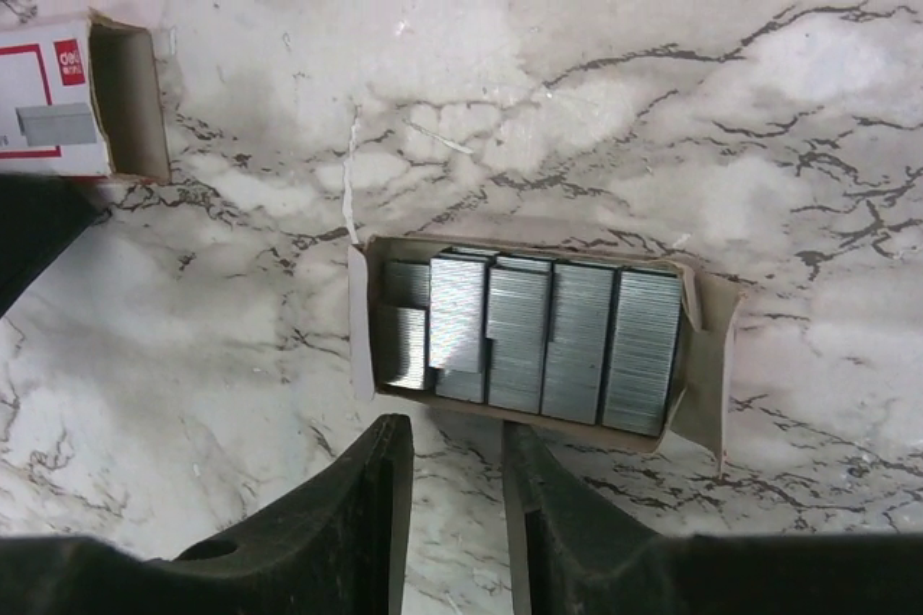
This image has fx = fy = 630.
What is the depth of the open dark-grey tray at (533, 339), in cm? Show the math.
True size: about 8.6 cm
Edges: (349, 289), (729, 363)
Size in pixels = sqrt((729 - 349)^2 + (363 - 289)^2) = 387 px
Distance from the camera = focal length * true size / size in pixels = 630 * 8.6 / 387 = 14.0 cm
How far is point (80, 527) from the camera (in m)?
0.230
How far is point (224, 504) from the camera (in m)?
0.198
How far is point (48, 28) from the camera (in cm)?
15.1
